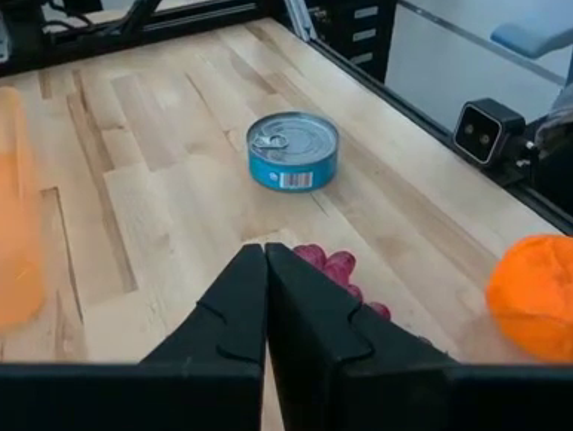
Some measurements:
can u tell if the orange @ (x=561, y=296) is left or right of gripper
right

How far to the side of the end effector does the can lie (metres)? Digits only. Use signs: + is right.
+0.05

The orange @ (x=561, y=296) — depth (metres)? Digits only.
0.27

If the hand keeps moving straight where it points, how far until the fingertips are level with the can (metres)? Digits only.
0.33

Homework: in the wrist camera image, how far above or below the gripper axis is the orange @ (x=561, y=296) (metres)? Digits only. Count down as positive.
+0.10

